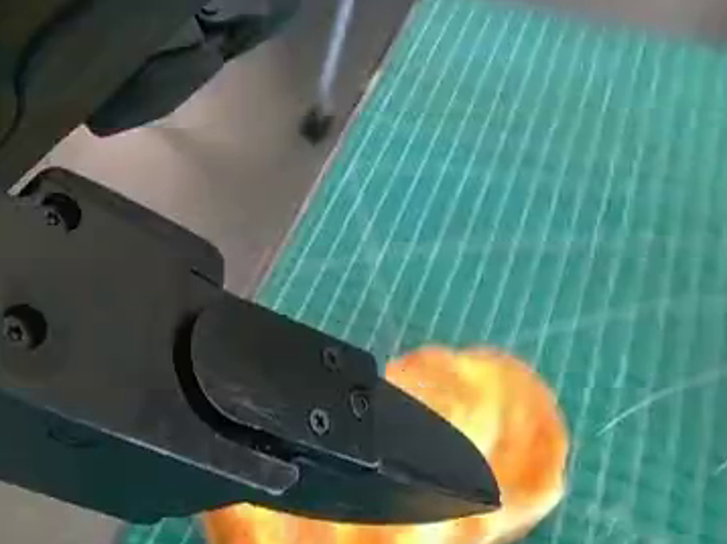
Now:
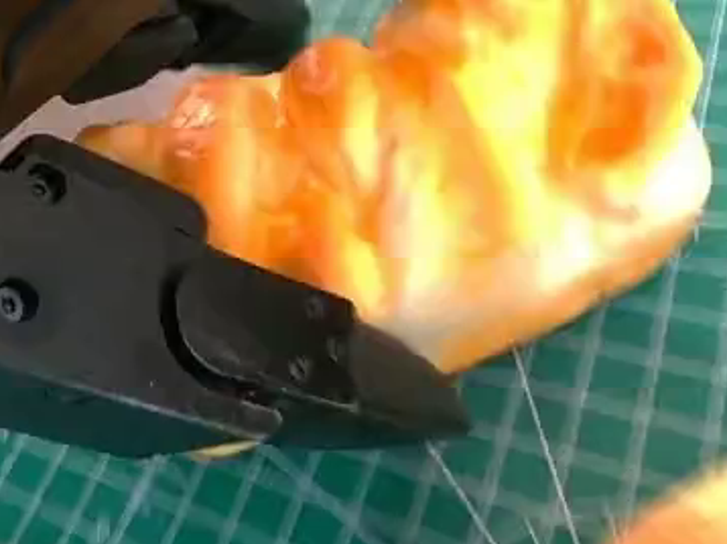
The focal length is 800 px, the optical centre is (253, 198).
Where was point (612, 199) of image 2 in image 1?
[517, 503]
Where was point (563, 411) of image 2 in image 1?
out of view
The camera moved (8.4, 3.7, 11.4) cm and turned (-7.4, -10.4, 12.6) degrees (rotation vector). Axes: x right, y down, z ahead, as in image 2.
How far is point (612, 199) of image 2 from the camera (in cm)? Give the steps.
In image 1: (517, 503)
Lens distortion: small
Corrected for the turn = (517, 503) rotated by (7.4, 10.4, -12.6) degrees = (730, 328)
Disparity in y = 328 − 199 = 129 px
Pixels from centre = 328 − 198 = 130 px
Depth = (focal length × move down − pixels from centre × move ahead) ÷ disparity = (800 × 3.7 − 130 × 11.4) ÷ 129 = (2960 − 1482) ÷ 129 = 1478 ÷ 129 = 11.5 cm
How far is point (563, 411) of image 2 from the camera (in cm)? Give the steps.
In image 1: out of view, so can't triangulate
Depth ≈ 11.9 cm
